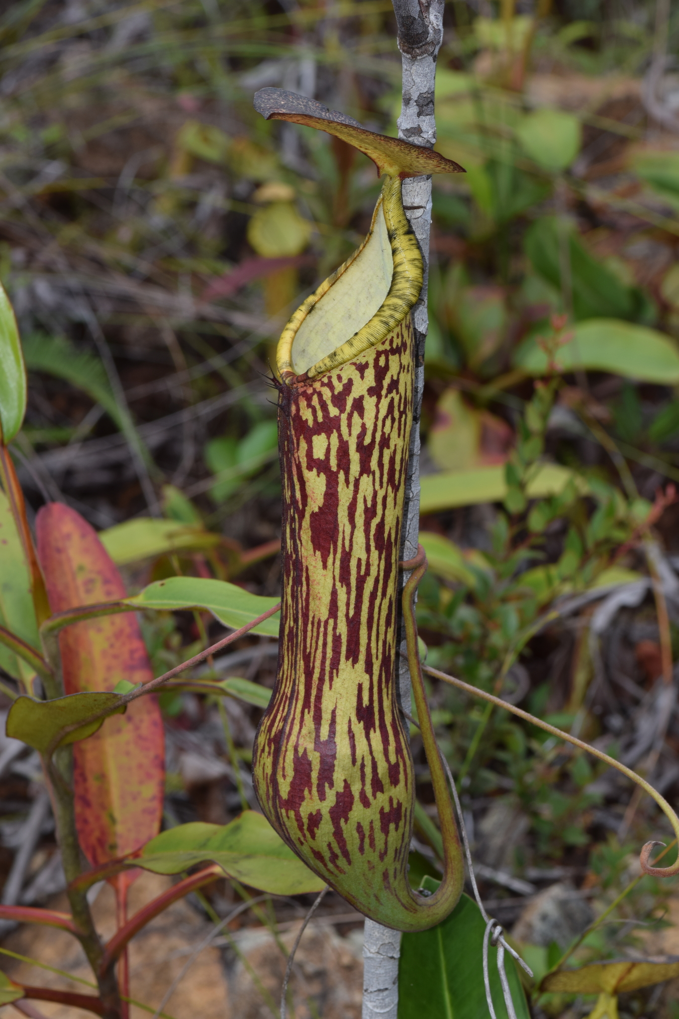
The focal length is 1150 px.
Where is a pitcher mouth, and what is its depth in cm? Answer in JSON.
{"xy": [355, 298], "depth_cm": 26.1}
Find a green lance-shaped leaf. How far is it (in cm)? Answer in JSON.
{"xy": [232, 855], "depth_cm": 29.0}
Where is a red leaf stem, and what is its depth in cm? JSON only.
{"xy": [155, 912], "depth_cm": 30.0}
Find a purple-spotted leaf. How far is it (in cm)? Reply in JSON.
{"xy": [101, 667], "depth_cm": 32.2}
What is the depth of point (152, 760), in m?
0.327
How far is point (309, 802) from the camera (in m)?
0.239
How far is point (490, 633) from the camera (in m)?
0.397
